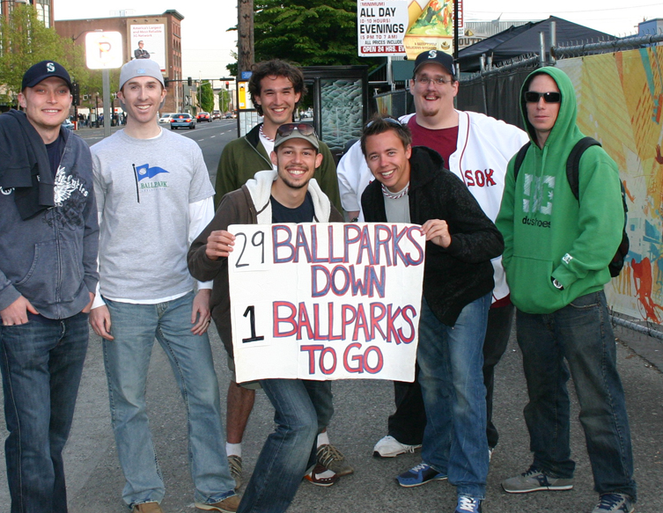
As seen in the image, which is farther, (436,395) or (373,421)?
(373,421)

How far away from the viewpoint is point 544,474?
4.10m

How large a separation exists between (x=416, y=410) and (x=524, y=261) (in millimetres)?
1213

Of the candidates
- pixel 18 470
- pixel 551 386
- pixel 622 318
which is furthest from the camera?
pixel 622 318

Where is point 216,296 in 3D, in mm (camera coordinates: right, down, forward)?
(-518, 178, 3688)

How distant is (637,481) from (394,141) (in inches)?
83.9

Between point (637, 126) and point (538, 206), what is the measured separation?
77.9 inches

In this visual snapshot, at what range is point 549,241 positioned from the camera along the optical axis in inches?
145

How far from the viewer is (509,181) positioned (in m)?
4.00

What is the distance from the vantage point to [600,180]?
11.5 ft

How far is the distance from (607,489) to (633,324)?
7.79 ft

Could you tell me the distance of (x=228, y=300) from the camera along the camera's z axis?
3700 mm

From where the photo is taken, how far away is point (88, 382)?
6036 mm

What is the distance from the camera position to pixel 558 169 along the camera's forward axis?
144 inches

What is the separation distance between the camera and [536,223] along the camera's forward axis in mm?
3773

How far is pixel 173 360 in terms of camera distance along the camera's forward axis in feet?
12.8

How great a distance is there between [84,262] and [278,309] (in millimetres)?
874

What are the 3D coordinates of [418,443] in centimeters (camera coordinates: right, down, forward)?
(49, 105, 466)

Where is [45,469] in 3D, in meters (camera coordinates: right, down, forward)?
(-1.19, 0.89, 3.40)

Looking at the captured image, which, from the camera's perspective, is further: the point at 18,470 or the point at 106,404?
the point at 106,404

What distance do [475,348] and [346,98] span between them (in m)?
13.7

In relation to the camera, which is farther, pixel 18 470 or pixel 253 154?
pixel 253 154

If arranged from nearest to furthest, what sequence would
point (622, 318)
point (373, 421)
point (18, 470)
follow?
1. point (18, 470)
2. point (373, 421)
3. point (622, 318)
